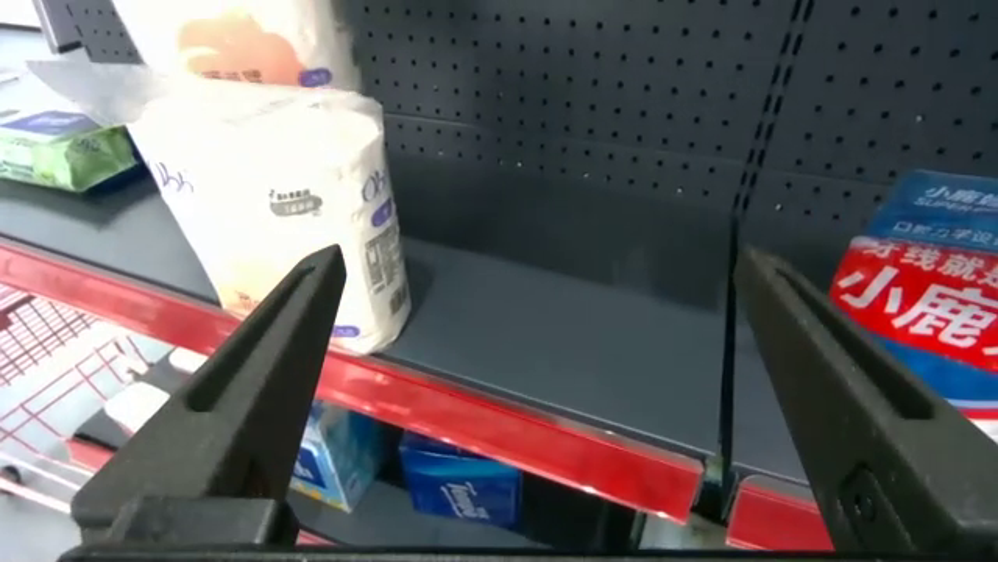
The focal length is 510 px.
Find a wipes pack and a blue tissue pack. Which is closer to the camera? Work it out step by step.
Wipes pack: at (916, 278), depth: about 24.7 cm
Blue tissue pack: at (462, 484), depth: about 57.9 cm
Depths: 24.7 < 57.9
Answer: wipes pack
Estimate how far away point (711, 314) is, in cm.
38.1
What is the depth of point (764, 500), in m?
0.28
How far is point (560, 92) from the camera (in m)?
0.50
